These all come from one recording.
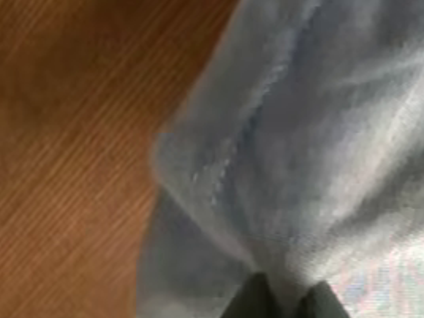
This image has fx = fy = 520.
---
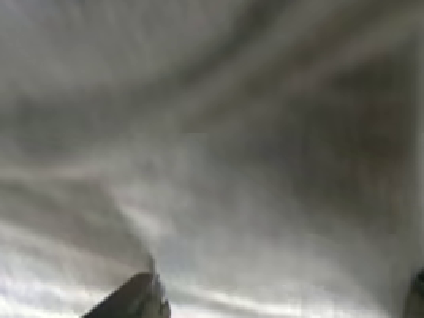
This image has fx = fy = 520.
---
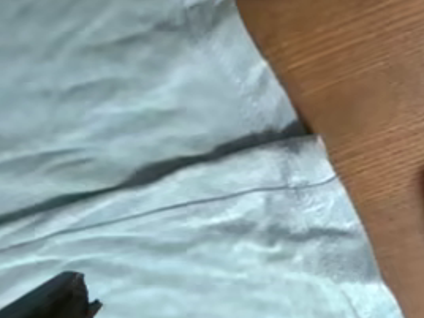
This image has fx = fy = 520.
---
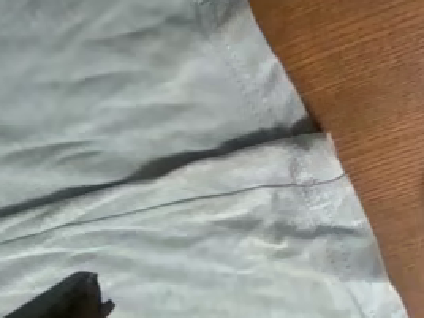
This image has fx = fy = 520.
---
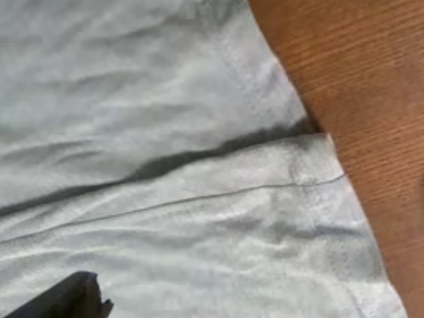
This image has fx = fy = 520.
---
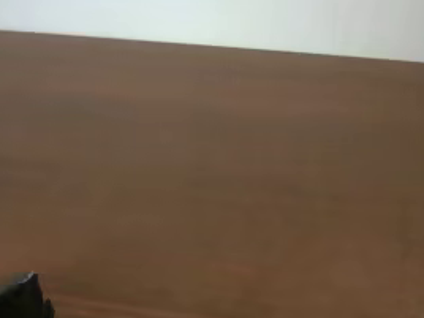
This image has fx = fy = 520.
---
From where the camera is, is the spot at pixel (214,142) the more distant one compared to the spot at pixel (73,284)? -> yes
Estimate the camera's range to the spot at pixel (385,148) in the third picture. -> about 21.3 centimeters
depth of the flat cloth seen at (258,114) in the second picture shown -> about 7.9 centimeters
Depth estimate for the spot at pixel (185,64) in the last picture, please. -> about 58.4 centimeters
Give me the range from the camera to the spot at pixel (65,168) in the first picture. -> about 20.6 centimeters
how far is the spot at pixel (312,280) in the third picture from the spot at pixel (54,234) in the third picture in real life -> about 12.5 centimeters
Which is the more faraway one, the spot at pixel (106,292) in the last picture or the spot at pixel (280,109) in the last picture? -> the spot at pixel (280,109) in the last picture
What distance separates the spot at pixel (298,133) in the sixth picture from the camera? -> about 45.9 centimeters
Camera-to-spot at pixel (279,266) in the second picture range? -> about 9.7 centimeters
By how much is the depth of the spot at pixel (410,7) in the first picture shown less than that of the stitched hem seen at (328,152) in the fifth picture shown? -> 9.3 centimeters
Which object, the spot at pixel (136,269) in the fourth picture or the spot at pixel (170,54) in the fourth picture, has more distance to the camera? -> the spot at pixel (136,269) in the fourth picture
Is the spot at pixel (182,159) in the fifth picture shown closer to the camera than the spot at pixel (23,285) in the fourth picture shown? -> yes
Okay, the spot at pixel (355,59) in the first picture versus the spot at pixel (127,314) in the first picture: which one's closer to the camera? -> the spot at pixel (355,59) in the first picture
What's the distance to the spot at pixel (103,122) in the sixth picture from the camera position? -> about 48.1 centimeters
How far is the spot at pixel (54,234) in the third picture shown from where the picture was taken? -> about 26.1 centimeters
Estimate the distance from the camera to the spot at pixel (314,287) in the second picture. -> about 9.8 centimeters
